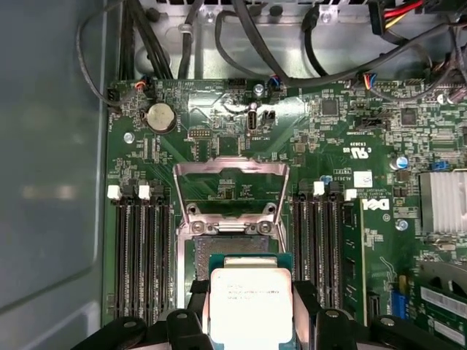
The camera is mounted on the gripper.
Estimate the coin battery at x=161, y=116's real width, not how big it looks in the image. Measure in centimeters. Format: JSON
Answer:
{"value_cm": 2.3}
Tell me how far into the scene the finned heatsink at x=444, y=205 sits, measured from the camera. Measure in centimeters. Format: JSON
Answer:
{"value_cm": 19.4}
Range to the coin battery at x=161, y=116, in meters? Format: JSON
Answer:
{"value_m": 0.204}
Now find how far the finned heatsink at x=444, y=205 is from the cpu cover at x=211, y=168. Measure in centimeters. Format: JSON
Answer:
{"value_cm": 16.1}
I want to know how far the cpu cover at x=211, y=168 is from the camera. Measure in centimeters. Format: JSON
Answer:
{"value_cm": 20.6}
